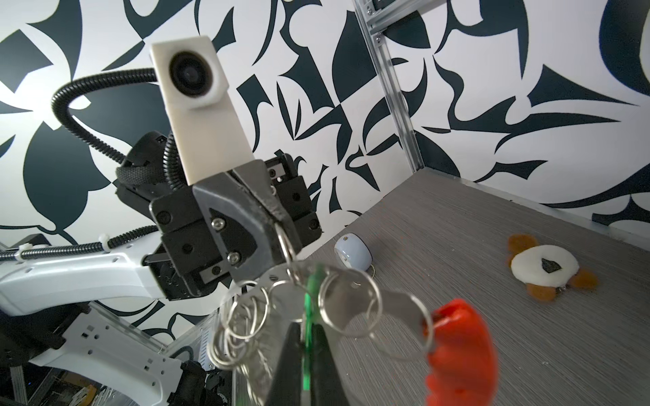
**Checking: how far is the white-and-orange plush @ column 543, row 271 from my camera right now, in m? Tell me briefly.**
0.334 m or so.

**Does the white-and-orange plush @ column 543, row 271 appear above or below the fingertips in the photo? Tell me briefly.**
The white-and-orange plush @ column 543, row 271 appears above the fingertips in the photo.

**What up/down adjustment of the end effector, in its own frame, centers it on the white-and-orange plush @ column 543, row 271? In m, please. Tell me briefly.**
The gripper should go 0.144 m down.

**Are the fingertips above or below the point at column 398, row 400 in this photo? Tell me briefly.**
In the photo, the fingertips are above the point at column 398, row 400.

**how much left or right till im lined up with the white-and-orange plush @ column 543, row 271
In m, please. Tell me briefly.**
Close to 0.348 m right.

